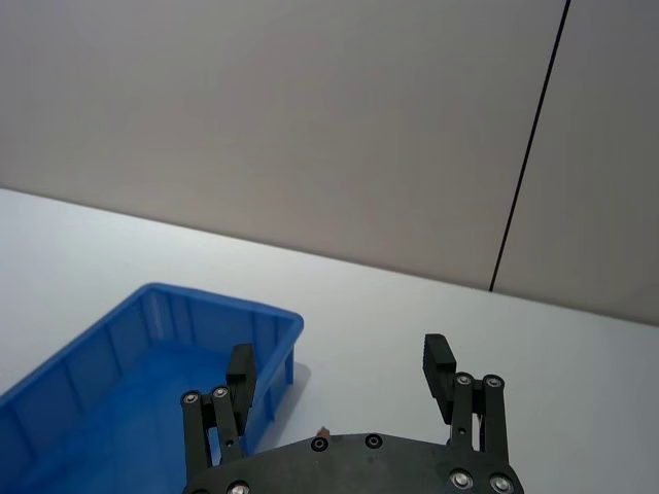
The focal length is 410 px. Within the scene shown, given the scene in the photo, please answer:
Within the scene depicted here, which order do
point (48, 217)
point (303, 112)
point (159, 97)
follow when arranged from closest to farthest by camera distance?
point (303, 112), point (159, 97), point (48, 217)

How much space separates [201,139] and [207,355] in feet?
1.155

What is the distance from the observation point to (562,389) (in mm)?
411

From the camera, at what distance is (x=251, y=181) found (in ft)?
2.066

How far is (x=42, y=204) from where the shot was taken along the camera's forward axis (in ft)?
2.515

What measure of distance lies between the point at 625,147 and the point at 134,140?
693mm

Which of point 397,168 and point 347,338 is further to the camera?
point 397,168

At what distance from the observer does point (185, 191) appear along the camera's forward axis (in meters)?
0.683

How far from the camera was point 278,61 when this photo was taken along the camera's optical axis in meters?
0.535

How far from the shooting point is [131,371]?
405mm

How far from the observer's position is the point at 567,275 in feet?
1.723

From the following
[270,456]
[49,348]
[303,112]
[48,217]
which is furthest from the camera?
[48,217]

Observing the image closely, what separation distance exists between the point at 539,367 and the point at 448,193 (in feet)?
0.770

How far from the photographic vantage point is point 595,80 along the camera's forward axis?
16.77 inches

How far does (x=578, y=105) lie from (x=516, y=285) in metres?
0.240

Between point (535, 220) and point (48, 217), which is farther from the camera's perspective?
point (48, 217)

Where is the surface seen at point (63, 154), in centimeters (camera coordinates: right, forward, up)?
(-48.9, 74.3, 17.2)

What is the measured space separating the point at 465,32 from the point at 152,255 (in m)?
0.520

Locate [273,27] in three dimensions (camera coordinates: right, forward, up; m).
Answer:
(-0.070, 0.518, 0.283)

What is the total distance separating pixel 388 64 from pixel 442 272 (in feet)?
0.955

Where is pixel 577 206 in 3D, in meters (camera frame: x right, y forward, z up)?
(0.301, 0.485, 0.050)

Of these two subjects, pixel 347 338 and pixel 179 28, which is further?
pixel 179 28

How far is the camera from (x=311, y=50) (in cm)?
51.4
